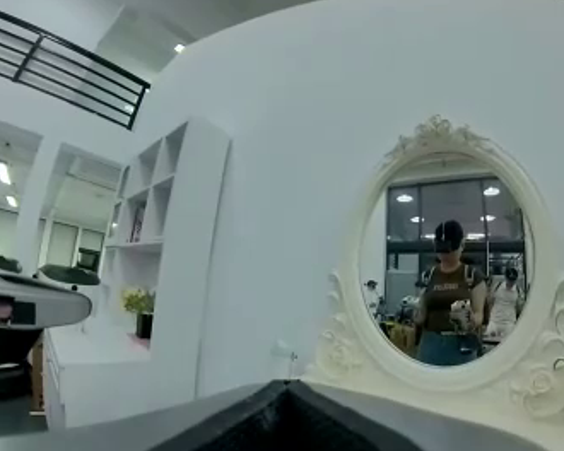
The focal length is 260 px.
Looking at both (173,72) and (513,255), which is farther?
(173,72)

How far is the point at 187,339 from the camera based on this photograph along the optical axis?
42.22 inches

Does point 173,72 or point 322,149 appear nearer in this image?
point 322,149

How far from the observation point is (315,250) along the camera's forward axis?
849 mm

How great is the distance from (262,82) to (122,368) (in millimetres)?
1557

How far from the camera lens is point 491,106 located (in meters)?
0.602

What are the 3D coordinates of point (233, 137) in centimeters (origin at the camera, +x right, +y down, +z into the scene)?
(-26.9, -49.0, 140.0)

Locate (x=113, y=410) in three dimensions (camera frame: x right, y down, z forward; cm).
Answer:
(-67.2, 70.8, 75.4)

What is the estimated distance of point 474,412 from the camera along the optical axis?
410 mm

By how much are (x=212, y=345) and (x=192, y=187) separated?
2.441 feet

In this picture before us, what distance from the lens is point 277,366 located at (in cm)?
71.7

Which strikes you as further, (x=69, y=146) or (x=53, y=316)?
(x=69, y=146)

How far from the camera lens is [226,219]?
4.017 ft

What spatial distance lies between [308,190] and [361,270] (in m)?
0.365

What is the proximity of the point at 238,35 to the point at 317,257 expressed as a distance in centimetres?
202.5

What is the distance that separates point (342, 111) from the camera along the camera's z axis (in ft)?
3.108

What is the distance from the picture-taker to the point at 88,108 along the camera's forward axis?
2.731 metres

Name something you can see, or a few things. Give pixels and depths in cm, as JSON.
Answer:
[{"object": "tabletop", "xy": [489, 414], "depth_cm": 38.8}]
